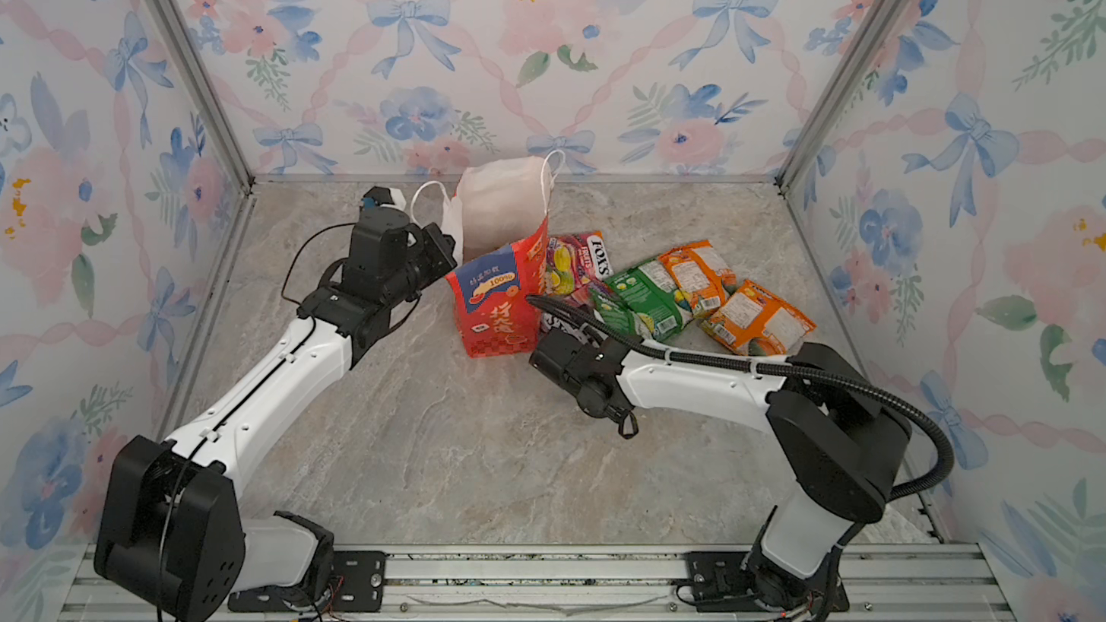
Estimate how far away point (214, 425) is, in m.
0.456
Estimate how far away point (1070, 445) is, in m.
0.657
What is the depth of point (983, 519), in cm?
75.7
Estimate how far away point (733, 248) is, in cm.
111.8
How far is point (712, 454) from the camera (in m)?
0.867
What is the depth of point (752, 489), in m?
0.835
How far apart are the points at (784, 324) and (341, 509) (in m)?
0.776
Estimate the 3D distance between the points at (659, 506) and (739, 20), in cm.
80.9
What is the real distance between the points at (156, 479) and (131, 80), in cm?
67.6
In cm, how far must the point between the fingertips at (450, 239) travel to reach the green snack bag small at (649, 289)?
40.7
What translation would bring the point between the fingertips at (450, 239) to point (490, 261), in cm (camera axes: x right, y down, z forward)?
5.8, 3.1, -4.4
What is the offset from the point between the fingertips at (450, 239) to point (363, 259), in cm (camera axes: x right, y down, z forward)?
-8.2, 2.2, -21.3
